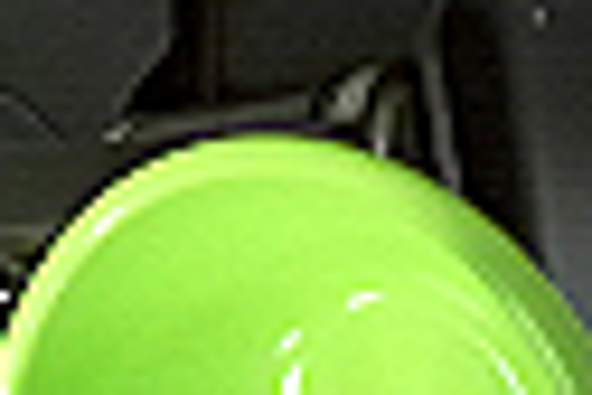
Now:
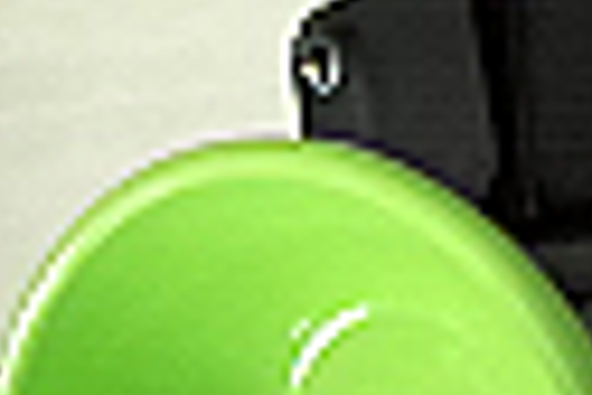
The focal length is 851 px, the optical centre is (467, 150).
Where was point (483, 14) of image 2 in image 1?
out of view
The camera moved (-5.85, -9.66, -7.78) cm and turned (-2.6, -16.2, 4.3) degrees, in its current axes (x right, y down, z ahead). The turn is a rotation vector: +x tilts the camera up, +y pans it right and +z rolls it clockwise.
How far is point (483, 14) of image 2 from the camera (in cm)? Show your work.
In image 1: out of view, so can't triangulate
Estimated depth ≈ 67.7 cm
